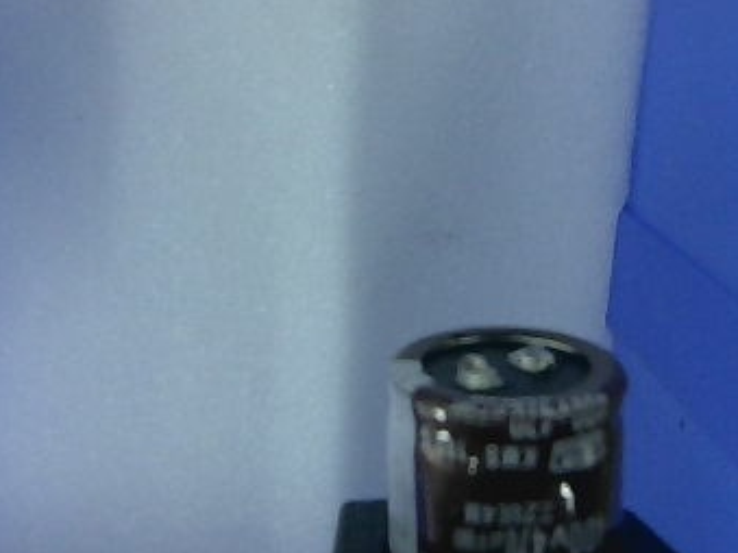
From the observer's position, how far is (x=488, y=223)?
28.9 centimetres

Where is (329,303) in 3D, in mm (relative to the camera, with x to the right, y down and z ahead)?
(-11, 8, 292)

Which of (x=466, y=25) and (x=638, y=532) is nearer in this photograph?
(x=638, y=532)

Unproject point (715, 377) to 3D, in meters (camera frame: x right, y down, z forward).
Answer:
(0.085, 0.025, 0.247)

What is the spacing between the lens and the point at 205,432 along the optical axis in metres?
0.301

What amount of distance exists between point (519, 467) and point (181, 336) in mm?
180

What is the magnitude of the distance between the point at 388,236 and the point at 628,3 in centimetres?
9.4

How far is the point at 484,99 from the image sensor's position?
277 mm

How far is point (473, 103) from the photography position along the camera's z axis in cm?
27.8

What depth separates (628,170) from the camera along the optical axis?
29.0cm

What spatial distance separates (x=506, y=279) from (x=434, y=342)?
15.2 cm

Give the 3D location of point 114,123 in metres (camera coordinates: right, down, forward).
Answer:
(-0.068, -0.041, 0.269)

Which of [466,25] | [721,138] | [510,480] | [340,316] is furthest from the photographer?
[340,316]

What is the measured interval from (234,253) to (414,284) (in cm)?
5.2

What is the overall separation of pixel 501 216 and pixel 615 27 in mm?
63

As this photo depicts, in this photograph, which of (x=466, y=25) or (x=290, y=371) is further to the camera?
(x=290, y=371)

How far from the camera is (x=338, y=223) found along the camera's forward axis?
284 millimetres

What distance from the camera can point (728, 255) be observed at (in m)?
0.241

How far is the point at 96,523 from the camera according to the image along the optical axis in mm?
307

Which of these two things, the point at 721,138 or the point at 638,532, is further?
the point at 721,138

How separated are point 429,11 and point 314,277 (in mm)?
81

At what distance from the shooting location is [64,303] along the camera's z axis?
0.284 m

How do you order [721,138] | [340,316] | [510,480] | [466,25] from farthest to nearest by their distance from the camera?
1. [340,316]
2. [466,25]
3. [721,138]
4. [510,480]
